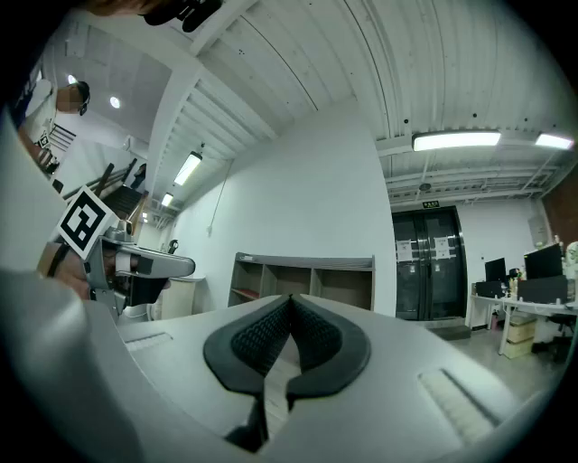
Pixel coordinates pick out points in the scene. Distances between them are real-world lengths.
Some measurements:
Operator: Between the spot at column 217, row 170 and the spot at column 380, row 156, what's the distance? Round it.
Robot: ~9 feet
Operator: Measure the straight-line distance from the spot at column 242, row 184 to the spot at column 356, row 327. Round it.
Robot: ~6 feet
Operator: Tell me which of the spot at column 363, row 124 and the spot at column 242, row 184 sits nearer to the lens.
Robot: the spot at column 363, row 124
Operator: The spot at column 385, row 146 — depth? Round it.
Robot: ~5 feet
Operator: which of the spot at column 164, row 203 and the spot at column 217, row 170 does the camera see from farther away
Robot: the spot at column 164, row 203
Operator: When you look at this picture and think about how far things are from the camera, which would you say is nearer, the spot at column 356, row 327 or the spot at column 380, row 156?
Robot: the spot at column 356, row 327
